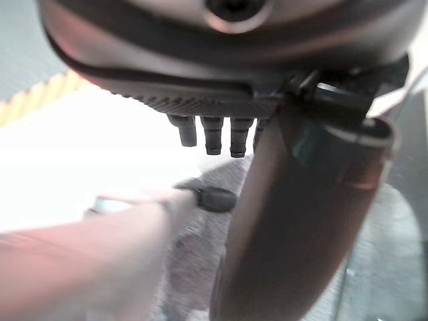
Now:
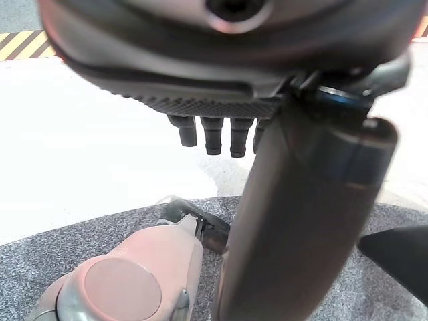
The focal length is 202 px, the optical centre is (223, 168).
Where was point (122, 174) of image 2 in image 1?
[114, 177]
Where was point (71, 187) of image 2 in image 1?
[78, 202]
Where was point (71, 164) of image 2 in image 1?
[71, 185]
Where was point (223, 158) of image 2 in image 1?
hidden
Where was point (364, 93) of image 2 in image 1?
on the gripper
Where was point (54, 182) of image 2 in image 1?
[63, 204]
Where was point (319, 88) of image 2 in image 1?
on the gripper
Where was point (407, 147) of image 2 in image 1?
hidden
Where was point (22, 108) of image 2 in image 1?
[12, 156]
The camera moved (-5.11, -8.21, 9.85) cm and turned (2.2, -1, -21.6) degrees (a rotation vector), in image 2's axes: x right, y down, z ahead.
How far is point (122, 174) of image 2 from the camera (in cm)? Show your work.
In image 1: (114, 177)
Lens distortion: small
With the camera's turn undone = (114, 177) rotated by (-2.2, 1, 21.6) degrees = (121, 145)
Shift in y = 145 - 174 = -29 px
Pixels from centre = 145 - 168 = -23 px
Depth = (focal length * move down - pixels from centre * move ahead) / shift = (202 * (-8.21) - (-23) * 9.85) / (-29) = (-1658.42 - (-226.55)) / (-29) = -1431.87 / (-29) = 49.4 cm
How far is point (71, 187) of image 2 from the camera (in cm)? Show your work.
In image 1: (78, 202)
Lens distortion: small
With the camera's turn undone = (78, 202) rotated by (-2.2, 1, 21.6) degrees = (79, 155)
Shift in y = 155 - 187 = -32 px
Pixels from centre = 155 - 168 = -13 px
Depth = (focal length * move down - pixels from centre * move ahead) / shift = (202 * (-8.21) - (-13) * 9.85) / (-32) = (-1658.42 - (-128.05)) / (-32) = -1530.37 / (-32) = 47.8 cm
